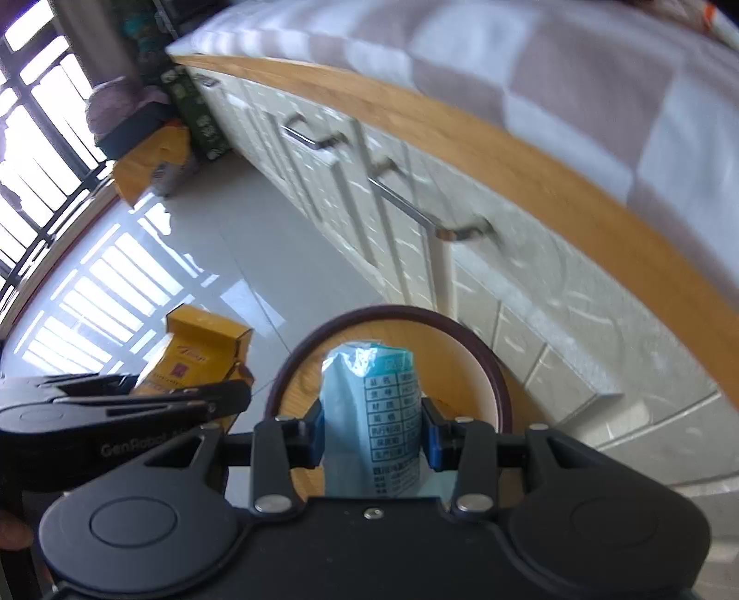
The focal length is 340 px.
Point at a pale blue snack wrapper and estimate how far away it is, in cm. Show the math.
Pixel: (370, 392)
Edge pixels: (324, 419), (420, 419)
Apparent size = 420 − 324 = 96 px
Physical size ≈ 3.3 cm
Depth = focal length × physical size / apparent size = 340 × 3.3 / 96 = 11.7 cm
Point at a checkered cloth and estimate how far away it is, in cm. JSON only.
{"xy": [627, 96], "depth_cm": 5.0}
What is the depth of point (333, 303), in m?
0.710
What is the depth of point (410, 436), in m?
0.110
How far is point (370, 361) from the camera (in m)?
0.113
